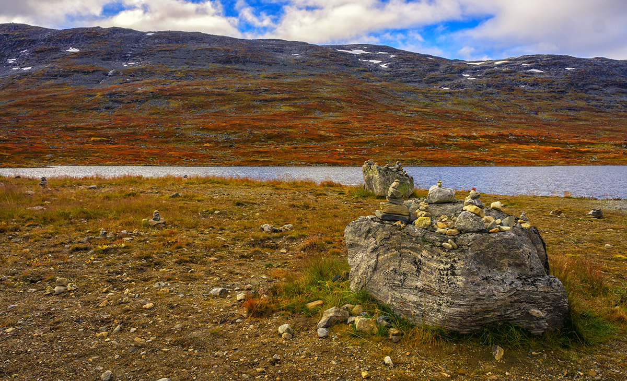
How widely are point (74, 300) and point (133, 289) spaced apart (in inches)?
48.5

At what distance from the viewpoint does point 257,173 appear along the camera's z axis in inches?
1777

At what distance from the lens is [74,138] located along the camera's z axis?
2958 inches

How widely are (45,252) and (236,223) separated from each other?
697cm

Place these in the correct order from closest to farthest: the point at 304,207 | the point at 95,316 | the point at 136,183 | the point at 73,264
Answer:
the point at 95,316 < the point at 73,264 < the point at 304,207 < the point at 136,183

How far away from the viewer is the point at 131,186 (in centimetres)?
2452

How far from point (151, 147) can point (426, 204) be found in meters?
74.9

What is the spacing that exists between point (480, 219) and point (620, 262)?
8020mm

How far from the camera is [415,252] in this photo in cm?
645

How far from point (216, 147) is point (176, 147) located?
9048mm

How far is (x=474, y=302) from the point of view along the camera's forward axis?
550 cm

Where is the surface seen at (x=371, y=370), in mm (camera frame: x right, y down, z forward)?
(954, 2974, 5113)

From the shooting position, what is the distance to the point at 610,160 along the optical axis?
64.6 m

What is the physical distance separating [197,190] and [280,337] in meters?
19.6

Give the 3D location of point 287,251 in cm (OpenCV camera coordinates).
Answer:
(-97, 230, 1159)

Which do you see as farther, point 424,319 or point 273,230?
point 273,230

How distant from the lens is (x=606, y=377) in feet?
15.7

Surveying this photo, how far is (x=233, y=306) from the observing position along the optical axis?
293 inches

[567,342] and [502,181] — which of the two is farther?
[502,181]

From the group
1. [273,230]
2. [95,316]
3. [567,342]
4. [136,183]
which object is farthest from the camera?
[136,183]

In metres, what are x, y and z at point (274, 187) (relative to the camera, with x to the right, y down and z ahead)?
(-3.53, -0.30, 27.66)

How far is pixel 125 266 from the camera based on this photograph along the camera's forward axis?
31.8 feet
